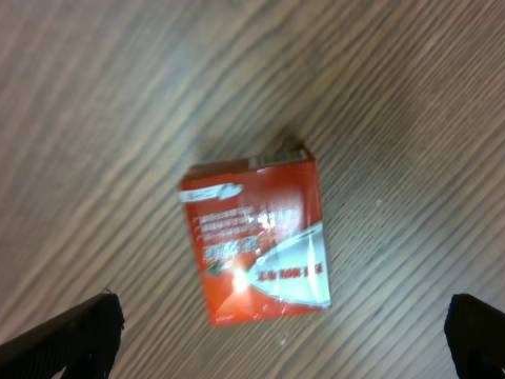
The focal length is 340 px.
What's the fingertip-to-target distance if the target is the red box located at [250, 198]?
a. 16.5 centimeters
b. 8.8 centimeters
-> b
